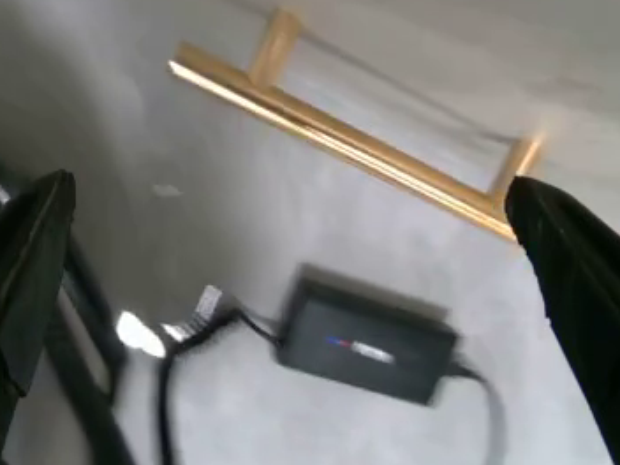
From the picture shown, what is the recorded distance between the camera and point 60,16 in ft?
1.800

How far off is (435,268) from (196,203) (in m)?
0.312

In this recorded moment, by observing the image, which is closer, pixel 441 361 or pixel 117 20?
pixel 117 20

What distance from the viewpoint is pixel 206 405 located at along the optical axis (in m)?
0.733

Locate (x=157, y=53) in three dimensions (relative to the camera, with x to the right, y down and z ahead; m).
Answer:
(-0.160, -0.187, 0.580)

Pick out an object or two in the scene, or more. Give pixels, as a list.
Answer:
- gold drawer handle (361,154)

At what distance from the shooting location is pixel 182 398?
0.723m

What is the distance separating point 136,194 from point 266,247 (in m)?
0.164

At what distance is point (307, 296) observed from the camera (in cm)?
69.2

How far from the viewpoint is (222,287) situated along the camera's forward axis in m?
0.688

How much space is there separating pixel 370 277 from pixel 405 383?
147 mm

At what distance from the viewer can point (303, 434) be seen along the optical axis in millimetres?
783

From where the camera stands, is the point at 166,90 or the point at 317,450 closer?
the point at 166,90

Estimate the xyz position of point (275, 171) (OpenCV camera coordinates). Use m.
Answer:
(-0.041, -0.069, 0.653)

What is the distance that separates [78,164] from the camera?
60.4cm

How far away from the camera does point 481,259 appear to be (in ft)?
2.467

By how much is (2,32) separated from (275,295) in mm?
419
